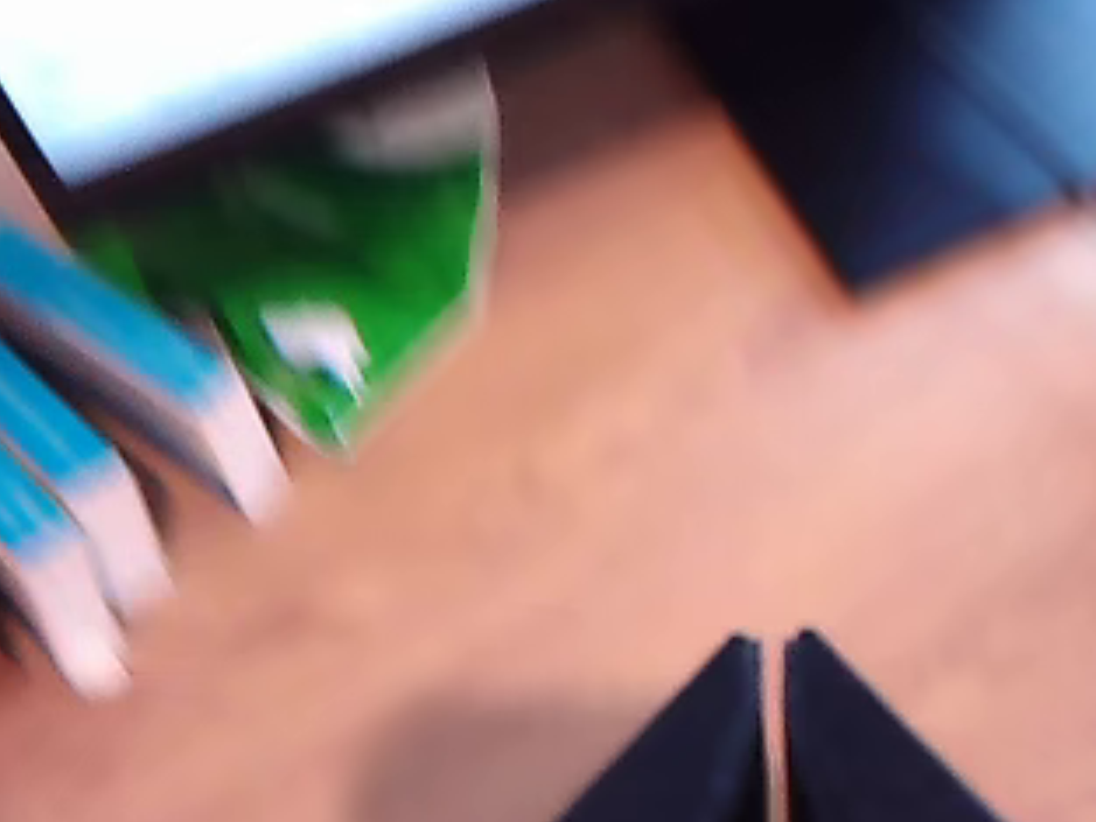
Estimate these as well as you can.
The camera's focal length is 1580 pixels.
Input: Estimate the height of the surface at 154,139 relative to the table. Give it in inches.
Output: 4.8 in.
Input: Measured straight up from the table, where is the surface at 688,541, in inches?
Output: 0.0 in.
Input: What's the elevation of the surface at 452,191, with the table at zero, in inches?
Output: 1.1 in.
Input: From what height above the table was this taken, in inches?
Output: 15.2 in.
